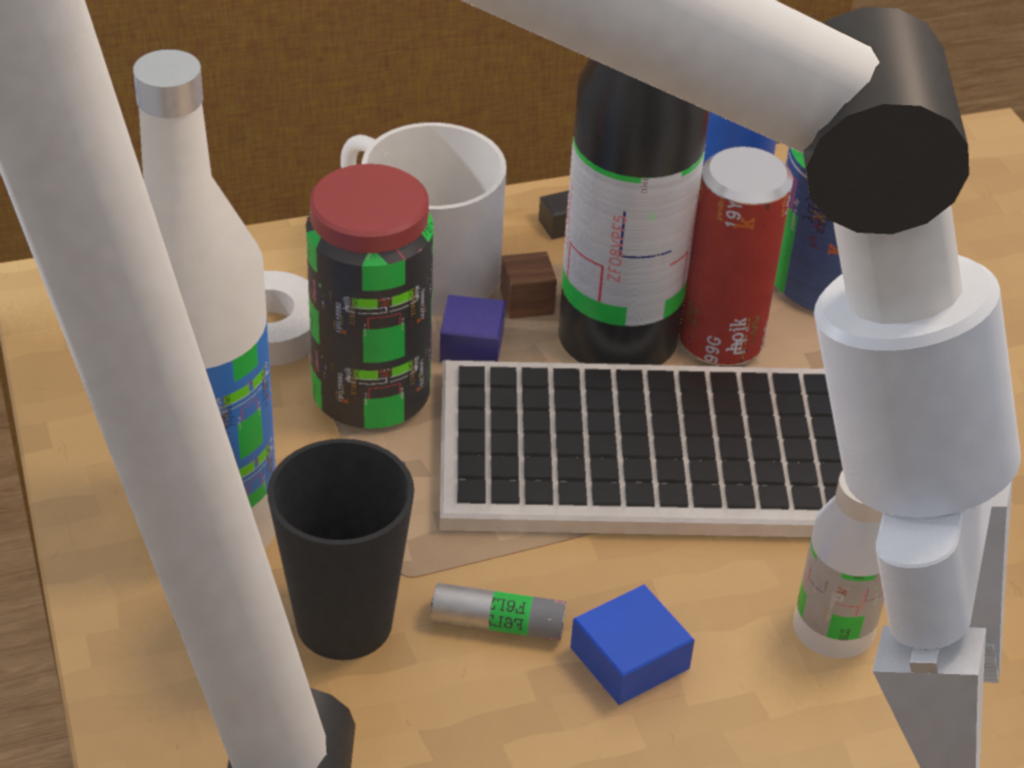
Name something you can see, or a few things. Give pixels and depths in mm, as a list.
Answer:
- battery (498, 611): 998 mm
- jar (370, 295): 1041 mm

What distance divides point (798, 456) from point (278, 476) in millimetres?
317

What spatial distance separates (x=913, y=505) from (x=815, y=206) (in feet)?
1.597

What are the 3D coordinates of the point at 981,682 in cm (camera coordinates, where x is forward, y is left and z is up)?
(71.9, -17.8, -11.3)

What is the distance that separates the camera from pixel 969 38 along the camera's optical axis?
316.7cm

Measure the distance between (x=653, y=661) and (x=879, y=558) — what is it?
295 millimetres

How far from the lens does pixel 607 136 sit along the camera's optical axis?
3.444 feet

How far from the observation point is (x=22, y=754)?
6.681ft

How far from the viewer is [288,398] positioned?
1136 mm

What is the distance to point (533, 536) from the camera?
1062mm

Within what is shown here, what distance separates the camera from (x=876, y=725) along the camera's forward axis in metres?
0.977

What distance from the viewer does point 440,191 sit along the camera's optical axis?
1236 millimetres

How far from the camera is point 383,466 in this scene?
3.174 feet

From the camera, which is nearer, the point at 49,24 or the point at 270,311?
the point at 49,24

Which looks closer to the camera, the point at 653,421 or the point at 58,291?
the point at 58,291

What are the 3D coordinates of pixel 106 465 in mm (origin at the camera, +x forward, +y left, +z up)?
(1089, 233, -47)

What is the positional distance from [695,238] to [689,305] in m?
0.049

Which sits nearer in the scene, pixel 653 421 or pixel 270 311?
pixel 653 421
